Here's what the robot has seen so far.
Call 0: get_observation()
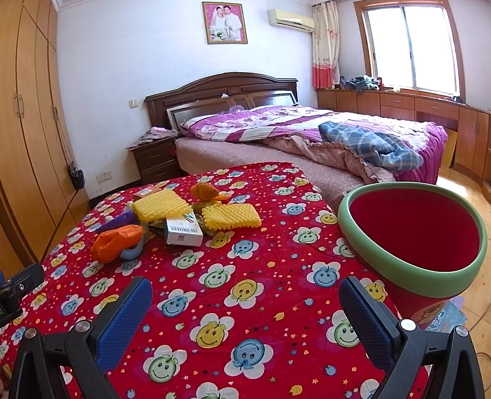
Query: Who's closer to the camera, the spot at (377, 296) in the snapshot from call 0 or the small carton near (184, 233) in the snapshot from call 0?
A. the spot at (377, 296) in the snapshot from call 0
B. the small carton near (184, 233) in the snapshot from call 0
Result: A.
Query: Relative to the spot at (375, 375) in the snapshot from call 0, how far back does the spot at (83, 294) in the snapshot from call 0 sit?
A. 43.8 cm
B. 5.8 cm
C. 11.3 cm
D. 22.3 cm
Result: C.
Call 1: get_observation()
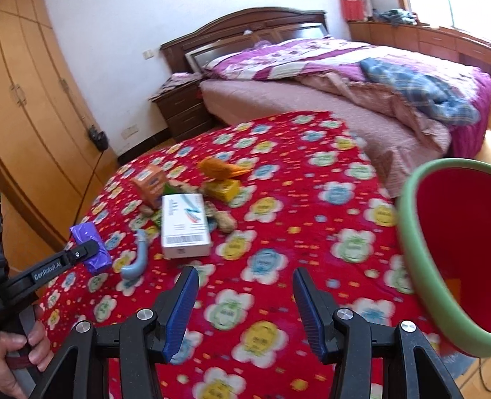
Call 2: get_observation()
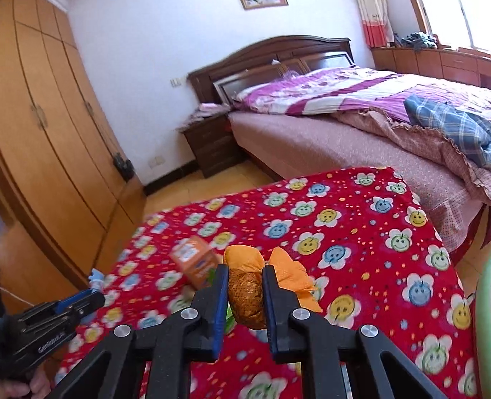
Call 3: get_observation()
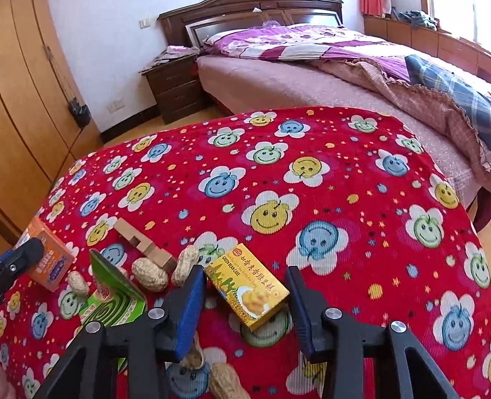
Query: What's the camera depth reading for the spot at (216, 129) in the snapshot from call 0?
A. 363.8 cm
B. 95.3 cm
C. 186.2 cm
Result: C.
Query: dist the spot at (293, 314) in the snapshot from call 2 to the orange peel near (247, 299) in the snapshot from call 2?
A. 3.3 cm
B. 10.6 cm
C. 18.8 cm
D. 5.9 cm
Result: A.
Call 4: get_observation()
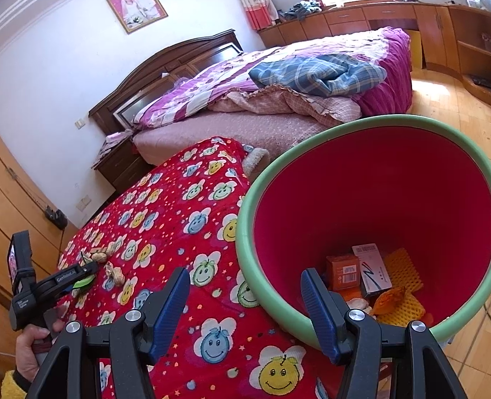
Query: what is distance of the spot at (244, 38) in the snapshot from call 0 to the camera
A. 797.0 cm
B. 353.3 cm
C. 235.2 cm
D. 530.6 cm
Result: C.
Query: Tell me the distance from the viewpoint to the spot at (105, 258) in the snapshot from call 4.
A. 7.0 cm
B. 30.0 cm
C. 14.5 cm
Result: B.
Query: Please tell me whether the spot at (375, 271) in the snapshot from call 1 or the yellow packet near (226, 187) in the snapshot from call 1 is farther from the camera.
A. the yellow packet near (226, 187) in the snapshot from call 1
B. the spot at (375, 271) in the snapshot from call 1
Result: A.
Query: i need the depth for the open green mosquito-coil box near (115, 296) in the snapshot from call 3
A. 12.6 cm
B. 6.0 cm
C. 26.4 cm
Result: A.
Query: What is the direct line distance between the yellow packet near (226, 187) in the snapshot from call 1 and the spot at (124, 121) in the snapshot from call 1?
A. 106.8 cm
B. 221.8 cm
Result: B.
